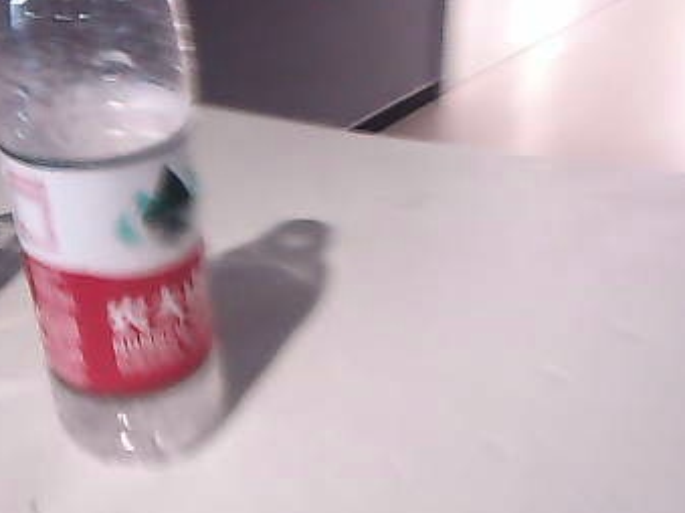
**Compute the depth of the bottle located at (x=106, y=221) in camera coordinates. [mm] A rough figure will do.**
In this image, the depth of the bottle located at (x=106, y=221) is roughly 284 millimeters.

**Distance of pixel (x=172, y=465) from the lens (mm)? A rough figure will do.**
The distance between the lens and pixel (x=172, y=465) is 345 millimeters.

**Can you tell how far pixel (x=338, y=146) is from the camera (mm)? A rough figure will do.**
Seen from the camera, pixel (x=338, y=146) lies at a depth of 593 millimeters.

